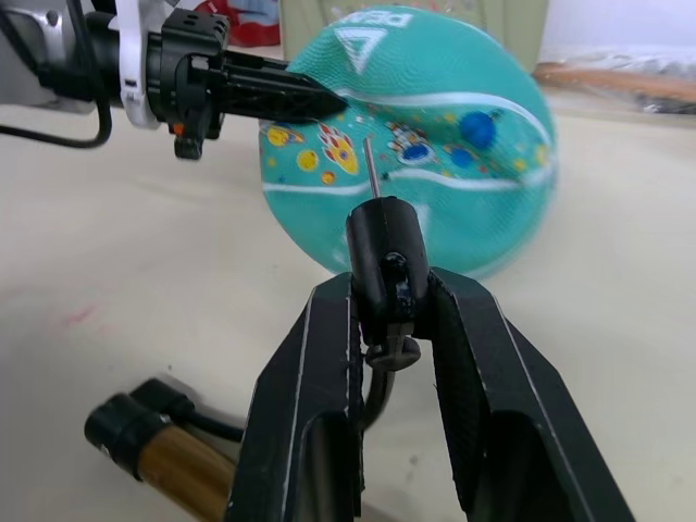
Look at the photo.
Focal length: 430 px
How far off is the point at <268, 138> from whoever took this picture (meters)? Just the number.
0.256
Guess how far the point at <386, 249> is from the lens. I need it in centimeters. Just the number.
9.1
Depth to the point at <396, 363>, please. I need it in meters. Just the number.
0.097
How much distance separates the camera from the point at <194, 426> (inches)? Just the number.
8.6
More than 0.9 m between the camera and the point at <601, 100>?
No.
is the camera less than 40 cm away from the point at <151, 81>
Yes.
